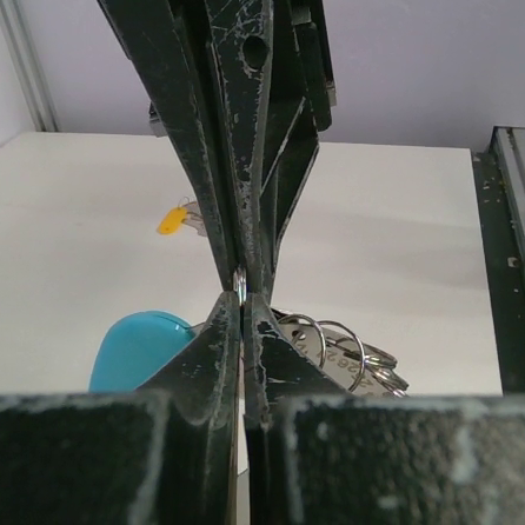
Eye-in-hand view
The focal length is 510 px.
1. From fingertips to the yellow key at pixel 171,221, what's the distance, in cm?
43.8
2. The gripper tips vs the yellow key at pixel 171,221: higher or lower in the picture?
lower
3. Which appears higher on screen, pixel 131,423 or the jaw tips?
the jaw tips
